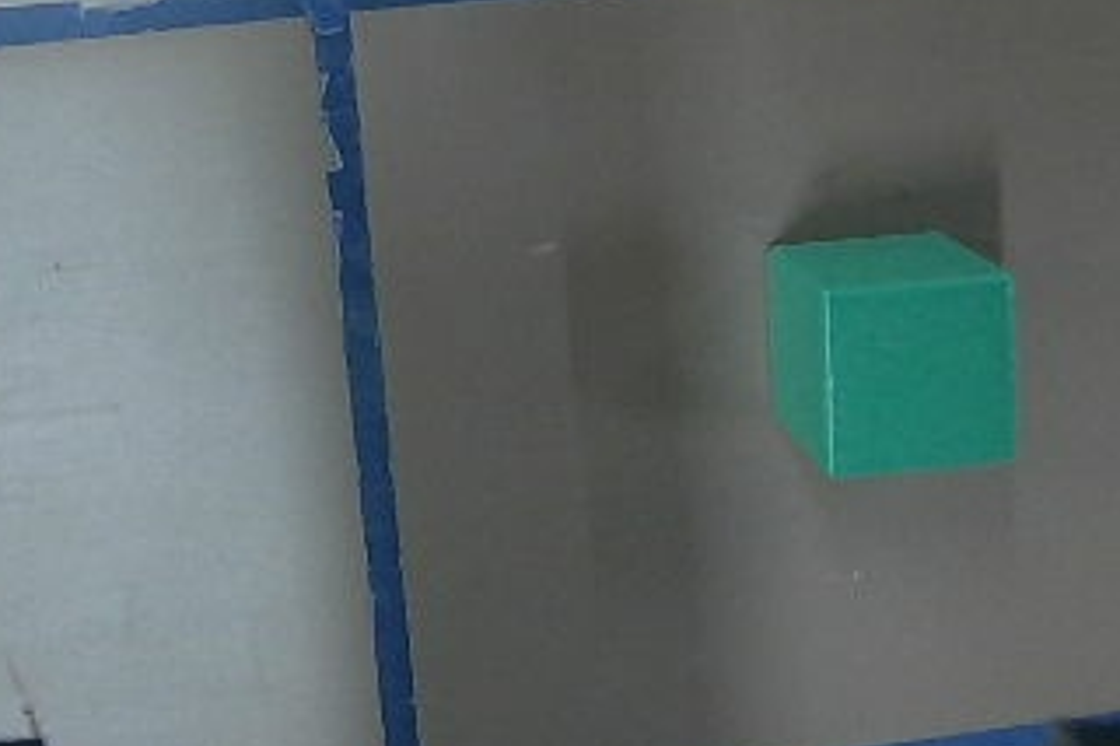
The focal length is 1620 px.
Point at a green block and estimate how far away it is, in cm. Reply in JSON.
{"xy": [890, 355], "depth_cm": 39.9}
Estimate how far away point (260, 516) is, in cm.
44.8
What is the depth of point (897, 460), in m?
0.404
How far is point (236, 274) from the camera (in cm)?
43.4
